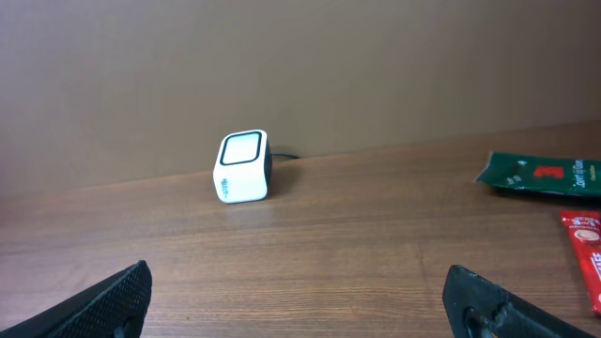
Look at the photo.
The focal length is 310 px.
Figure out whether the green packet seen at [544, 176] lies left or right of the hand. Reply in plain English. My answer: right.
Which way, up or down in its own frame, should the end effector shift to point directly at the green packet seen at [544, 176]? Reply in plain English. The gripper should go down.
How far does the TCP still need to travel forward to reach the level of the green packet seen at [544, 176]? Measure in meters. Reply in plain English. It's 0.290 m.
